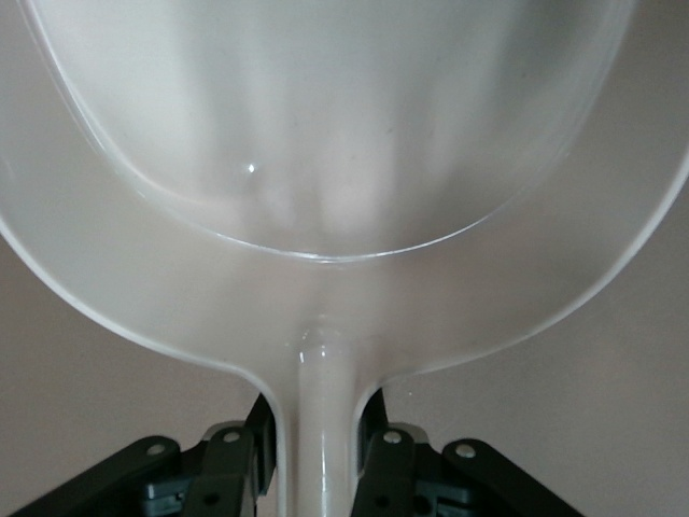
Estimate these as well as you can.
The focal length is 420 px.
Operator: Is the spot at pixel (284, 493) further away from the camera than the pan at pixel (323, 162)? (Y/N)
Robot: N.
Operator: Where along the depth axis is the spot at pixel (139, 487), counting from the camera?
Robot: Approximately 9.9 cm.
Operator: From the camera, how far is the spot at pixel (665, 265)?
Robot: Approximately 18.0 cm.
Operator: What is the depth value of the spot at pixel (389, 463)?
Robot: Estimated at 10.2 cm.
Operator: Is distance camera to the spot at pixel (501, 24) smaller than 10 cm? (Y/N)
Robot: N.
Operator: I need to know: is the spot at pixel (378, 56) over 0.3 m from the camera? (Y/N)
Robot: N.
